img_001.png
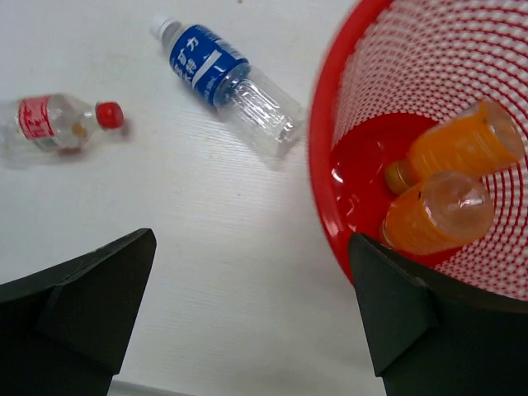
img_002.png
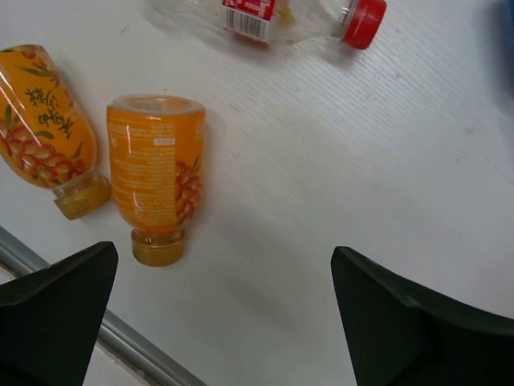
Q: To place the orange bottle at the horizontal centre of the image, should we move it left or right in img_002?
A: right
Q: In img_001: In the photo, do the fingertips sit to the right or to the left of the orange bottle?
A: left
